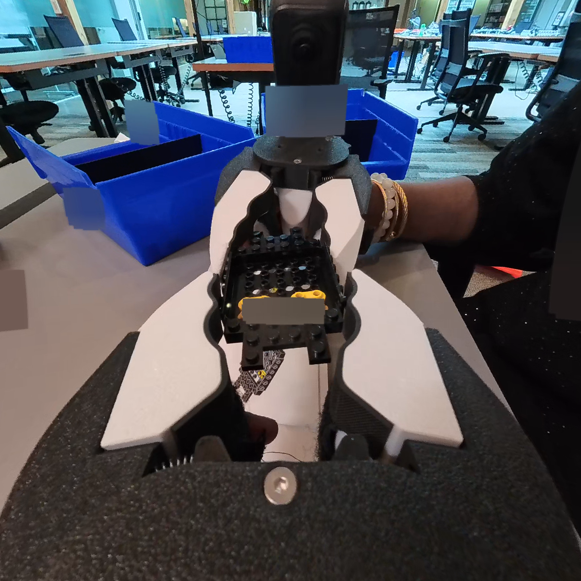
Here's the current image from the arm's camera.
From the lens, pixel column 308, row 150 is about 8.3 inches away.
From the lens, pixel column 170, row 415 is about 2.6 inches away.
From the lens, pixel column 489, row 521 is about 1.9 inches away.
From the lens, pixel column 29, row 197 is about 17.6 inches away.
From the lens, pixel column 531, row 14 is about 188.3 inches away.
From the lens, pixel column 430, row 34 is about 169.0 inches away.
